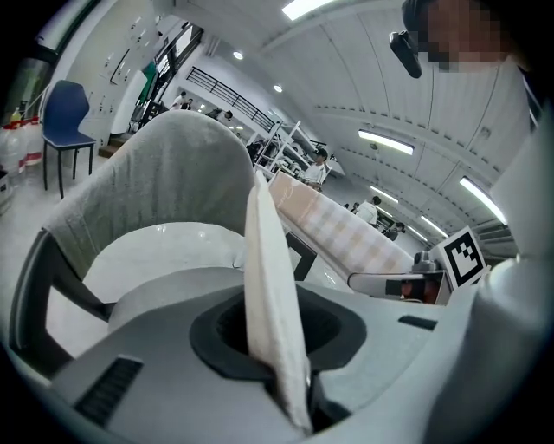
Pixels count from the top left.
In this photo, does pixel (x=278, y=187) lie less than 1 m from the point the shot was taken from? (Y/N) Y
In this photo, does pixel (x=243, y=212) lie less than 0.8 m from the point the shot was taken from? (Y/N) Y
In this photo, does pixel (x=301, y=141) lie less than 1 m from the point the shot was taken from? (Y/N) N
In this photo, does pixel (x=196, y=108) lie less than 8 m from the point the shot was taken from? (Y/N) Y
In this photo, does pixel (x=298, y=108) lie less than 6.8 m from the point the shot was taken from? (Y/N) Y
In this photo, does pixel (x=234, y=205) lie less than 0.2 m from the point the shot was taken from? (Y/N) N
